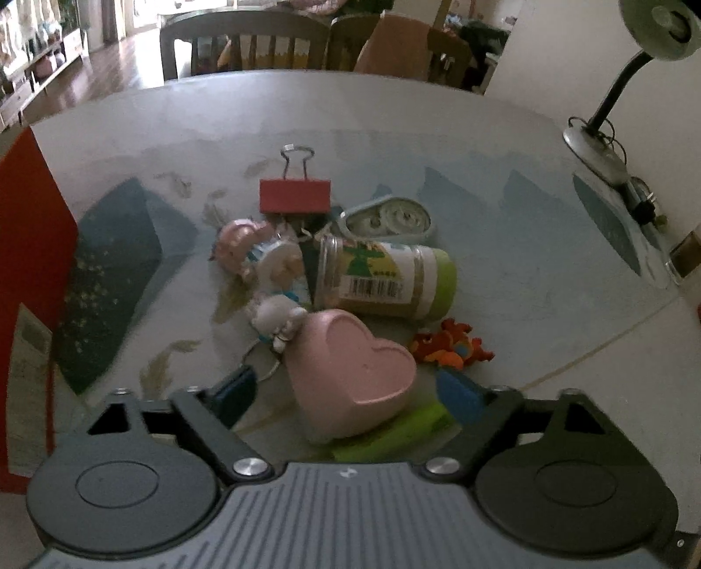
Compute the norm of the vector from the spot at (563, 217) to the spot at (253, 258). [millimetres] Answer in a sentence.
=> Taking depth into account, the spot at (563, 217) and the spot at (253, 258) are 353 millimeters apart.
camera to the spot at (253, 258) distance pls
[millimetres] Answer in a sentence.
=> The spot at (253, 258) appears at a camera distance of 172 millimeters.
what's the real distance the spot at (144, 84) to the spot at (419, 338)
[millimetres] Reply in plain English.
=> Straight-line distance, the spot at (144, 84) to the spot at (419, 338): 2862 millimeters.
distance from camera to the spot at (571, 439) (millimetres)? Answer in a sentence.
=> The estimated depth of the spot at (571, 439) from the camera is 58 millimeters.
Guess how far the spot at (563, 217) is from the lens. [millimetres] Answer in a sentence.
=> In this image, the depth of the spot at (563, 217) is roughly 326 millimeters.
Farther one, the spot at (355, 413) or the spot at (419, 338)? Answer in a sentence.
=> From the camera's viewpoint, the farther of the spot at (355, 413) and the spot at (419, 338) is the spot at (419, 338).
Compute the depth of the spot at (309, 256) in camera coordinates. [millimetres] Answer in a sentence.
=> The spot at (309, 256) lies at roughly 221 millimeters from the camera.
